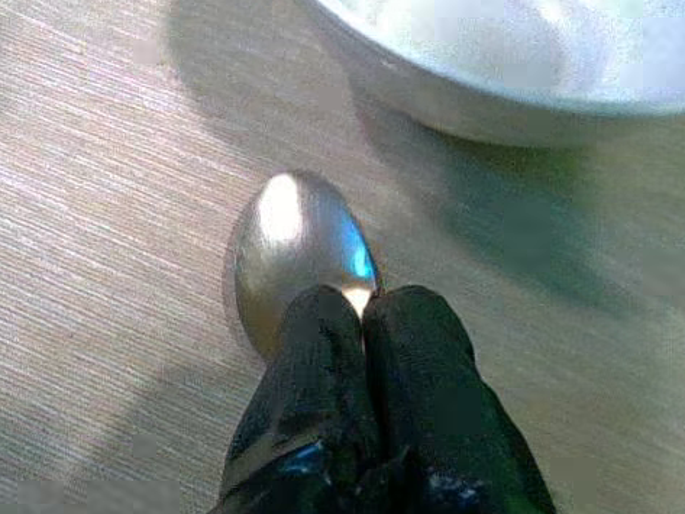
Would you say the point at (582, 54) sits under 280mm away from the camera? Reply YES or NO. -> YES
Find the depth of the point at (44, 330). Measure in mm. -> About 139mm
Give the depth of the point at (643, 346) relative to the camera. Measure in mm. -> About 158mm
Tell me: the point at (128, 430) or the point at (414, 294), which is nearer the camera? -> The point at (414, 294)
is the camera less than 300mm away from the point at (138, 89)
Reply YES or NO. -> YES
What depth does the camera see the point at (300, 106) at in mm? -> About 179mm
